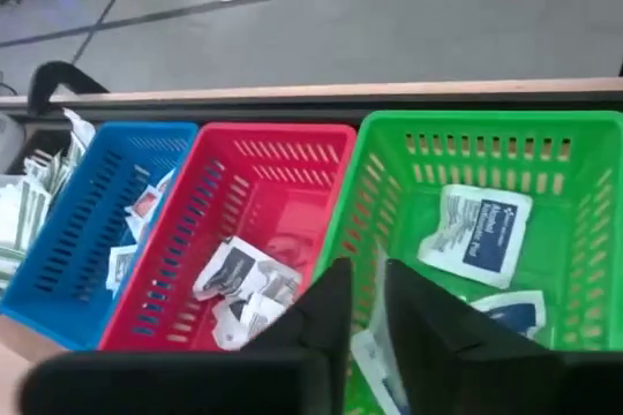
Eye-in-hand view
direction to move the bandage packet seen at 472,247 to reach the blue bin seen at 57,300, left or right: left
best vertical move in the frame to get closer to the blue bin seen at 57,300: down
